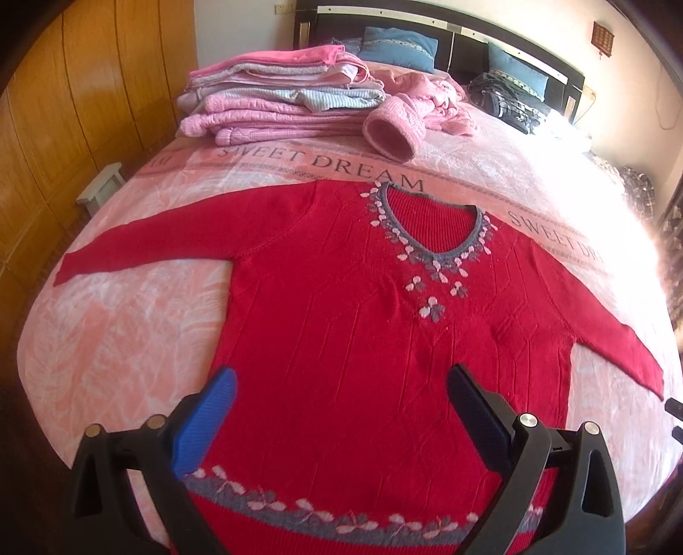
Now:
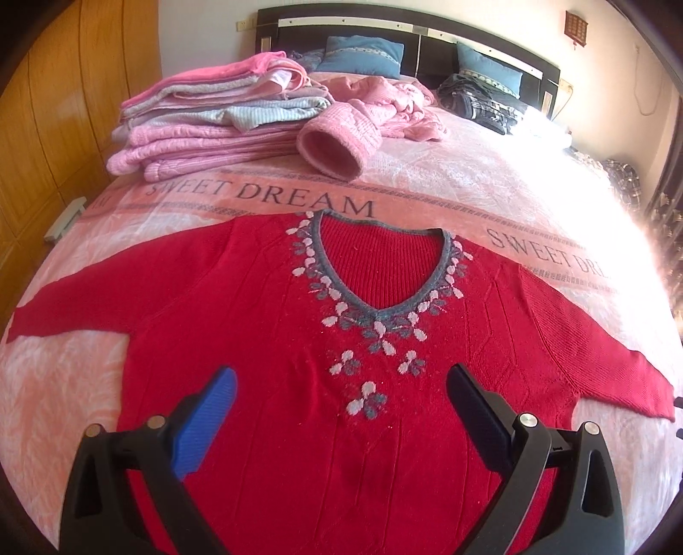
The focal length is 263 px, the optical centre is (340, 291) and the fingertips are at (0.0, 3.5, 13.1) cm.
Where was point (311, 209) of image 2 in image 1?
[378, 181]
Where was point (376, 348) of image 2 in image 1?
[435, 276]
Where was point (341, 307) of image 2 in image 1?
[409, 249]
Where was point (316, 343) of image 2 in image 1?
[394, 269]
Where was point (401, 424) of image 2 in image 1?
[455, 327]
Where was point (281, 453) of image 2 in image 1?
[374, 342]
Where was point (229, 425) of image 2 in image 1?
[333, 323]
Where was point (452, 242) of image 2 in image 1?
[483, 216]
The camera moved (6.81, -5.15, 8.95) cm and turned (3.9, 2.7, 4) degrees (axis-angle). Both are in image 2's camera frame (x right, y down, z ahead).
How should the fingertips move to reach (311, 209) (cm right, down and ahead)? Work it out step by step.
In image 1: (378, 181)
Lens distortion: small
With the camera's turn undone = (378, 181) rotated by (-3.9, -2.7, -4) degrees = (358, 200)
Parallax in x = 358 - 311 = 47 px
Pixels from centre = 358 - 340 = 18 px
Depth = (focal length * move right - pixels from centre * move ahead) / parallax = (263 * 6.81 - 18 * 8.95) / 47 = (1791.03 - 161.1) / 47 = 1629.93 / 47 = 34.7 cm
Right of the camera: about -4.0 cm
Down from the camera: about -11.1 cm
From the fingertips = (right, down, depth) - fingertips = (-4.0, -11.1, 34.7) - (0.0, 3.5, 13.1) = (-4.0, -14.6, 21.6) cm
Between the fingers? no
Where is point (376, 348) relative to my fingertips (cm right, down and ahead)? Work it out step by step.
In image 1: (435, 276)
Lens distortion: small
With the camera's turn undone = (435, 276) rotated by (-3.9, -2.7, -4) degrees = (420, 288)
Parallax in y = 288 - 348 = -60 px
Pixels from centre = 288 - 291 = -3 px
Depth = (focal length * move down - pixels from centre * move ahead) / parallax = (263 * (-5.15) - (-3) * 8.95) / (-60) = (-1354.45 - (-26.85)) / (-60) = -1327.6 / (-60) = 22.1 cm
Right of the camera = (x - centre x) * depth / focal length = (376 - 340) * 22.1 / 263 = 3.0 cm
Down from the camera = (y - centre y) * depth / focal length = (348 - 291) * 22.1 / 263 = 4.8 cm
From the fingertips = (right, down, depth) - fingertips = (3.0, 4.8, 22.1) - (0.0, 3.5, 13.1) = (3.0, 1.3, 9.0) cm
Between the fingers? no
